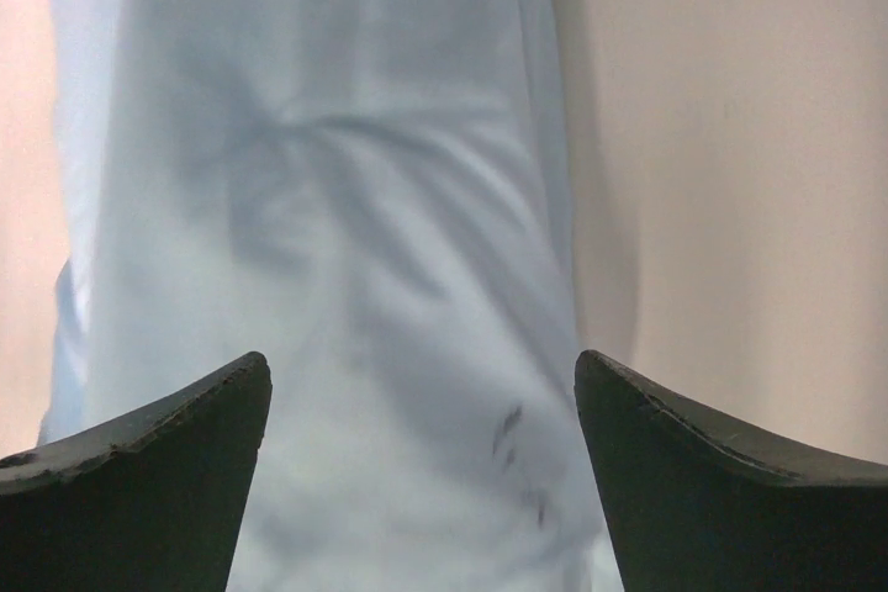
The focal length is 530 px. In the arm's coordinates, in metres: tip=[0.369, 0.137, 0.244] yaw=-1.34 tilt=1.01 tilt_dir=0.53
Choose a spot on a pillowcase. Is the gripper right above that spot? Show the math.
Pillowcase: pixel (315, 222)
Spot straight below the gripper: (513, 347)
Error right in the picture ~ -0.066 m
Error up in the picture ~ 0.051 m
Picture right, in the arm's axes = (cos(yaw), sin(yaw)) = (cos(-1.34), sin(-1.34)) = (0.229, -0.973)
Picture up, in the arm's axes = (-sin(yaw), cos(yaw)) = (0.973, 0.229)
Move = error right * picture right + error up * picture up = -0.066 * (0.229, -0.973) + 0.051 * (0.973, 0.229) = (0.035, 0.076) m
Goal = tip + move = (0.369, 0.137) + (0.035, 0.076) = (0.404, 0.213) m
Length of the move = sqrt(0.035**2 + 0.076**2) = 0.084 m
Lined up (within 0.02 m)? 0.084 >= 0.02, so no
